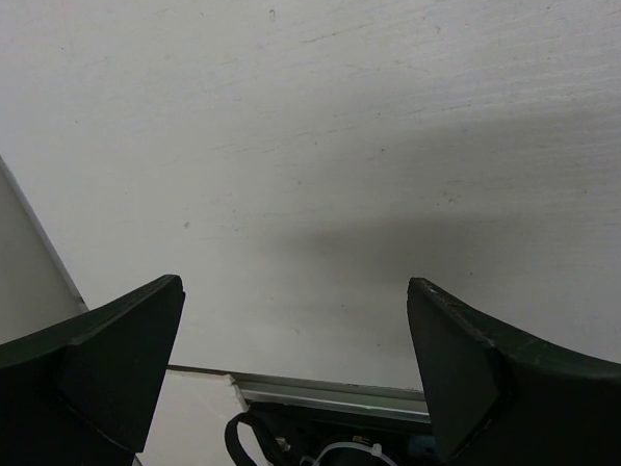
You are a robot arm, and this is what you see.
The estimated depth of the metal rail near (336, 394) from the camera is 0.303 m.
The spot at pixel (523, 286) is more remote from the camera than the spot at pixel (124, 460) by 0.105 m.
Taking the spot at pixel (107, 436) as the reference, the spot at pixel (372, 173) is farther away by 0.116 m.
